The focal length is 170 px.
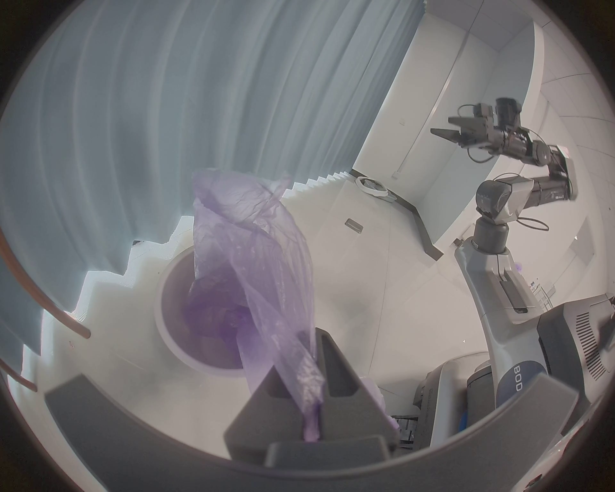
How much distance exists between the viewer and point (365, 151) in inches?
74.53

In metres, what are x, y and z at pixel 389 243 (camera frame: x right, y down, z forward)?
(0.552, -0.020, 1.052)

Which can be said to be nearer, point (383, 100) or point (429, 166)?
point (383, 100)

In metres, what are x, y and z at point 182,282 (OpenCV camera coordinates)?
(-0.205, 0.060, 0.229)

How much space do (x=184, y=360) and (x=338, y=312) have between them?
1.564 feet

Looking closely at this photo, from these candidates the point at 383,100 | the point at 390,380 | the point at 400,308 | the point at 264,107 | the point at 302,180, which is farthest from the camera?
the point at 383,100

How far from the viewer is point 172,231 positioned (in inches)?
18.41

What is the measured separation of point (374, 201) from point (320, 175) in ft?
2.092

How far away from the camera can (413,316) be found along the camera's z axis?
2.095 ft

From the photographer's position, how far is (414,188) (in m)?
1.926

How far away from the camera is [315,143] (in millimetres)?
958

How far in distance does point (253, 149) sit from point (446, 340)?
47.91 inches

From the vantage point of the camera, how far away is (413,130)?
1563 mm

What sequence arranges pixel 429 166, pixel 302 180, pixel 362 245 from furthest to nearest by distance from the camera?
pixel 429 166 > pixel 302 180 > pixel 362 245

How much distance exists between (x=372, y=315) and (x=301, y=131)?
3.017ft

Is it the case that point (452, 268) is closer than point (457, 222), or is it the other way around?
point (457, 222)

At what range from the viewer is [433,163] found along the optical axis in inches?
65.48

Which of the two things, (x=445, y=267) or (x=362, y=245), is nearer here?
(x=362, y=245)

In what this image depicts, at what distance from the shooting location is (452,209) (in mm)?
1113

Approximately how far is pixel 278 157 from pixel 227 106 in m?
0.413

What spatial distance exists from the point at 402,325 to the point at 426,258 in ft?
2.673

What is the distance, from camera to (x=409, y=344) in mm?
519

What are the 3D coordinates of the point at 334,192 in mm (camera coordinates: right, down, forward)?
(224, -439, 1324)
